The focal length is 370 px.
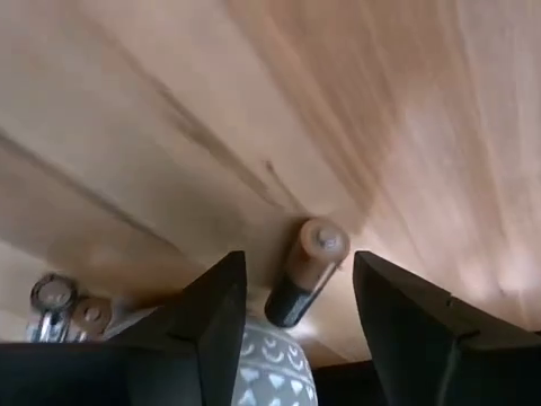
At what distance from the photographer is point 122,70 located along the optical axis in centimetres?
6.8

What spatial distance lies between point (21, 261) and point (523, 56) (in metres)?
0.149

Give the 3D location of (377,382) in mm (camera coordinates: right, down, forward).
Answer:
(56, 94, 190)

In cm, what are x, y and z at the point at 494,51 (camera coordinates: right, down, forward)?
(4.0, -2.7, 6.6)

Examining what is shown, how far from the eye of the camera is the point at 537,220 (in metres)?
0.106

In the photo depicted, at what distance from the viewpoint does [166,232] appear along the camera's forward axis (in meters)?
0.110

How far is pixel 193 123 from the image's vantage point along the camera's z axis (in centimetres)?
7.8

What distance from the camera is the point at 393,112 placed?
7.6 cm

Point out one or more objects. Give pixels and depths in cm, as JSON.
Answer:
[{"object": "white patterned pot", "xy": [275, 360], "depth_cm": 12.9}, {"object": "copper-topped black battery", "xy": [303, 273], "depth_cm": 10.6}]

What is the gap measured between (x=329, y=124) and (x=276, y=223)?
38mm

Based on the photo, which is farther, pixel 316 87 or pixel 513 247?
pixel 513 247

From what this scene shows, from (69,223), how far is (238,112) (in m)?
0.065

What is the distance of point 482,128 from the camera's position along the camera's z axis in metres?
0.079

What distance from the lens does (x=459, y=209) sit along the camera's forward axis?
10.1 cm

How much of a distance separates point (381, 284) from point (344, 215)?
0.025 m

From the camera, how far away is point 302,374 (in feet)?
0.458

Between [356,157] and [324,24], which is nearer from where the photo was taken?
[324,24]

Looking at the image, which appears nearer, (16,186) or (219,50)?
(219,50)
